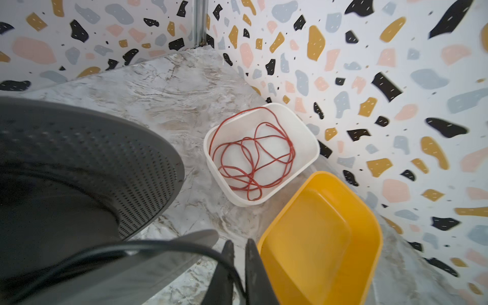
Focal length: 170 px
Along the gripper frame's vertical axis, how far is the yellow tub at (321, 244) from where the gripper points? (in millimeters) Down: 221 mm
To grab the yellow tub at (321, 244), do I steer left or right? Right
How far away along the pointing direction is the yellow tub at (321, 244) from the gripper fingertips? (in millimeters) 163 mm
